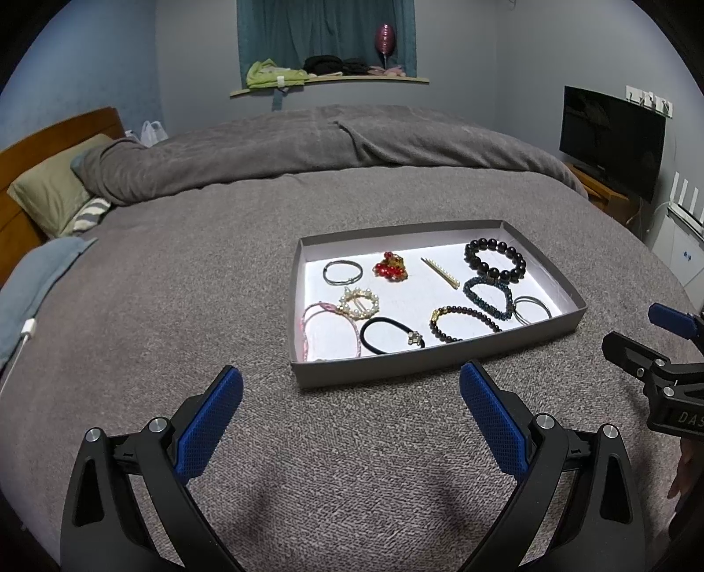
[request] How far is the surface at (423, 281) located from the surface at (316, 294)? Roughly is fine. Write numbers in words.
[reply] twelve centimetres
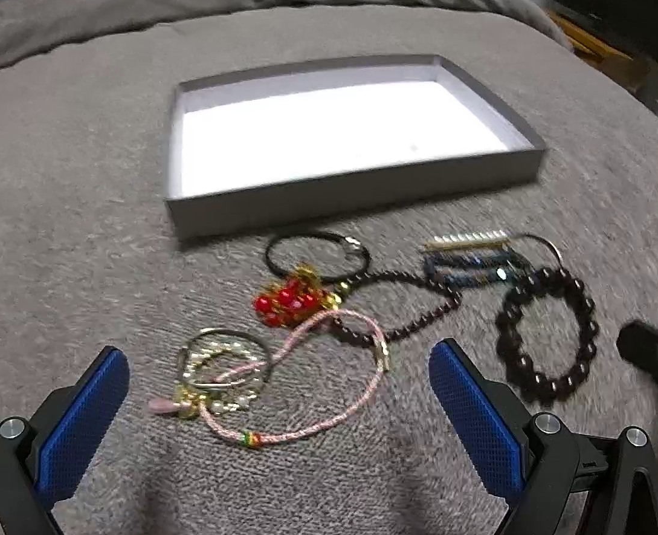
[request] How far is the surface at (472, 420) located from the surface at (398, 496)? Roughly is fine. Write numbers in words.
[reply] eight centimetres
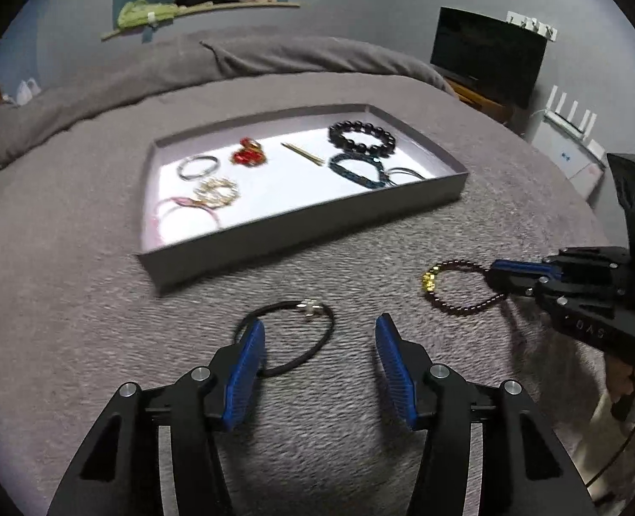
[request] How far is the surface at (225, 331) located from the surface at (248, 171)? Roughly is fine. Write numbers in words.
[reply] seventeen centimetres
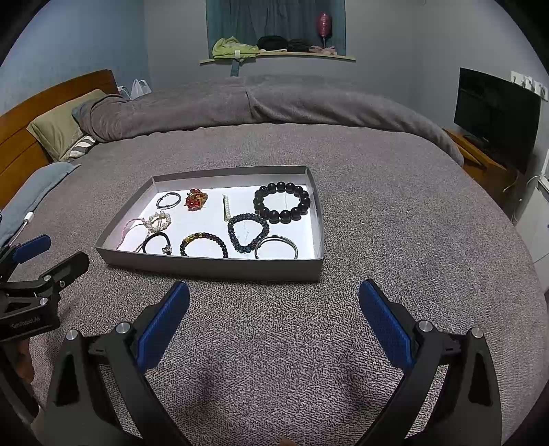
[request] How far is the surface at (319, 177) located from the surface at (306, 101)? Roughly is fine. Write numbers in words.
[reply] forty-two centimetres
